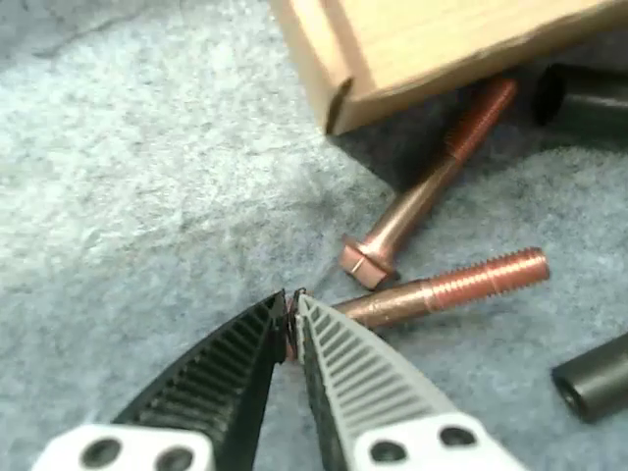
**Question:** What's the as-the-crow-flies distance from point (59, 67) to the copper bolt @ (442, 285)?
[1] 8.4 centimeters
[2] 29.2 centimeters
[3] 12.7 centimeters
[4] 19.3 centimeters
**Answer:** [3]

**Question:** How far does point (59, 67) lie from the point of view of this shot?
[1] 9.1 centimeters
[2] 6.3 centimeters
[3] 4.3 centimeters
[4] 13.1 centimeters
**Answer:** [4]

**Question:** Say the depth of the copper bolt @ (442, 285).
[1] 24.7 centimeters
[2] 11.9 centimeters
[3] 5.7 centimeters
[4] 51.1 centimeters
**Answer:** [2]

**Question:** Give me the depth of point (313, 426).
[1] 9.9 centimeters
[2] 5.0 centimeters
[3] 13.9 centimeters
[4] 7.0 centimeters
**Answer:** [3]

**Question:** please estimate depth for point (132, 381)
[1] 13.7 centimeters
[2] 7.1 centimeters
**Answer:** [1]

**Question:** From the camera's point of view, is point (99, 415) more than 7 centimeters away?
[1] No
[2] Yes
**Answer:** [2]

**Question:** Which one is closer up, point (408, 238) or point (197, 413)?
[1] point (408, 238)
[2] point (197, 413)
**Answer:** [2]

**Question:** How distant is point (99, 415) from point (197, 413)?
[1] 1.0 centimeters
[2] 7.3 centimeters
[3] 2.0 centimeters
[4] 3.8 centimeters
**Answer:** [2]

